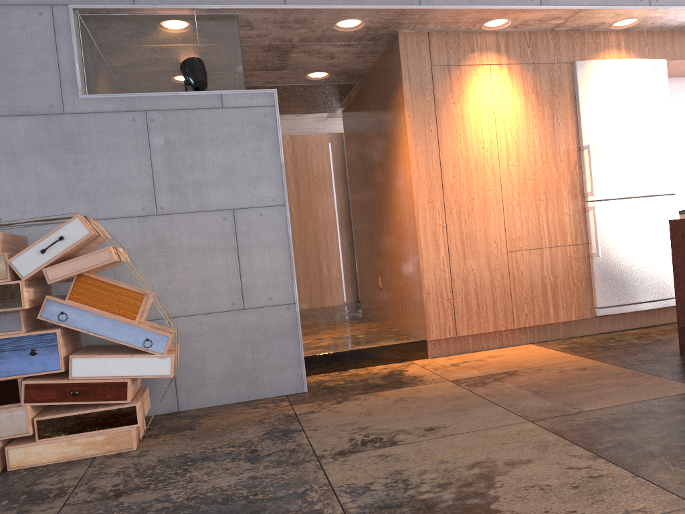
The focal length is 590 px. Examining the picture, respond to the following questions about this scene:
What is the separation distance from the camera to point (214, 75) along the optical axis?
4.15 meters

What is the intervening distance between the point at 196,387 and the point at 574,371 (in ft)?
8.44

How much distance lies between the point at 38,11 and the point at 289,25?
168 centimetres

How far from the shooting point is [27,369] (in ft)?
10.2

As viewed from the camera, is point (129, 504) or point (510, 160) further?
point (510, 160)

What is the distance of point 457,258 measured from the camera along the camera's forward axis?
5001mm

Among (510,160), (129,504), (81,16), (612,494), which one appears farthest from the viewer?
(510,160)

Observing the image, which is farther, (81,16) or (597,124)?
(597,124)

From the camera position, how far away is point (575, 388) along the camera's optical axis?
3587 mm

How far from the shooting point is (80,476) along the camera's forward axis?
2.88 metres

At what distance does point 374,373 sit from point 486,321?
1.13 meters

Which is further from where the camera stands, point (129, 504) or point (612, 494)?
point (129, 504)

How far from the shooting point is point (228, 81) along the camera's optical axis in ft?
13.7

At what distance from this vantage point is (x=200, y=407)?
4.04 metres

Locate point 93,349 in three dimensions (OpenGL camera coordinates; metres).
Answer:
(-1.59, -0.46, -3.44)

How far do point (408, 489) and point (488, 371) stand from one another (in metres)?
2.07

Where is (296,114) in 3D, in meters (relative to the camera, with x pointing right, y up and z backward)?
(-0.88, 1.90, -7.22)

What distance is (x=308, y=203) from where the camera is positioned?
30.0 feet

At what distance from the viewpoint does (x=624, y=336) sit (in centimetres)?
510

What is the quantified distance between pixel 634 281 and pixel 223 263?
3.63 metres

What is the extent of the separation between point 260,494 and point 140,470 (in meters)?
0.79

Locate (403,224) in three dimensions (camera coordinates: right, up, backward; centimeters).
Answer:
(31, 40, -526)

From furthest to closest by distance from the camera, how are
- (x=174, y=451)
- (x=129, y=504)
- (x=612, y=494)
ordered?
(x=174, y=451)
(x=129, y=504)
(x=612, y=494)
